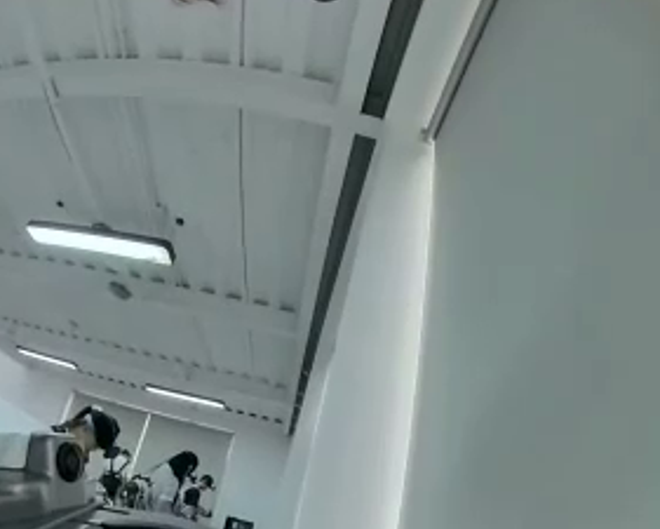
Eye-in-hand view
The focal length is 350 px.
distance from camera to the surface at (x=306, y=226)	231 centimeters
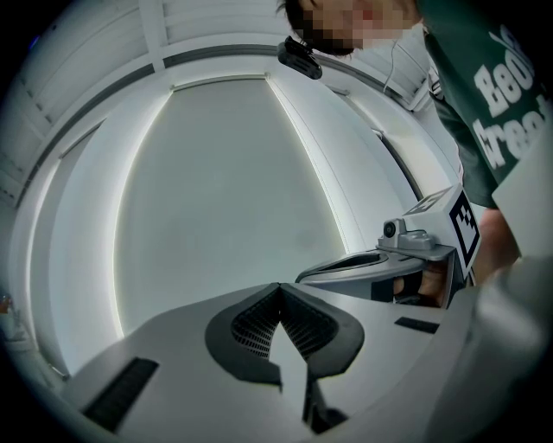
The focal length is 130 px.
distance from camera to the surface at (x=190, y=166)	39 centimeters
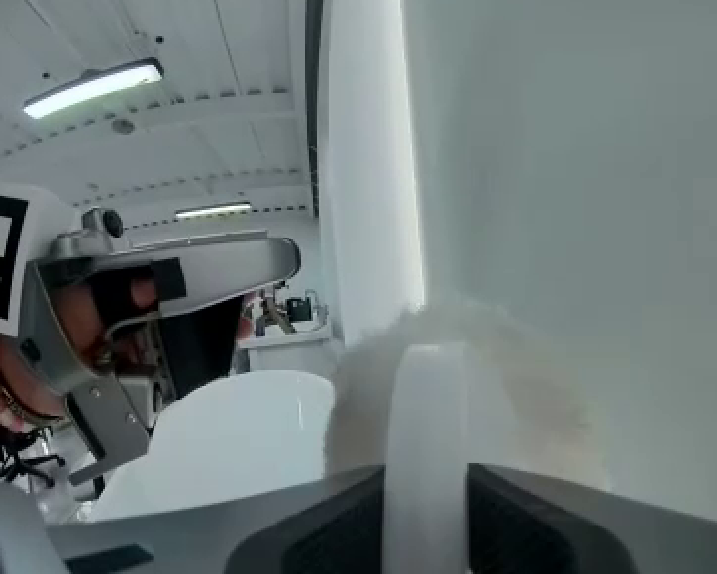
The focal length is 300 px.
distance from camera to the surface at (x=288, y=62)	215 centimeters
